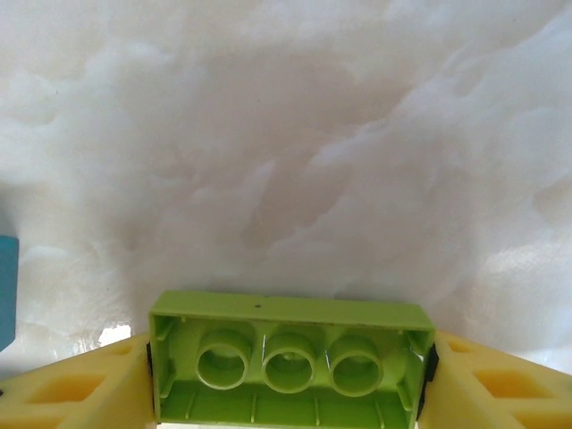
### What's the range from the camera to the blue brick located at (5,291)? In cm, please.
8.7cm.

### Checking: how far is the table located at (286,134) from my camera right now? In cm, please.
8.0cm.

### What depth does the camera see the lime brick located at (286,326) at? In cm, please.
8.4cm.

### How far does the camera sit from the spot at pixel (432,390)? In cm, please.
8.1cm.

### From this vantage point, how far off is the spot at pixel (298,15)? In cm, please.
7.3cm.

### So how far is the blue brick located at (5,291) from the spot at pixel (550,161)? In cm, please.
13.6cm.

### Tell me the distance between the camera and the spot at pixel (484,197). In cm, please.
8.4cm.

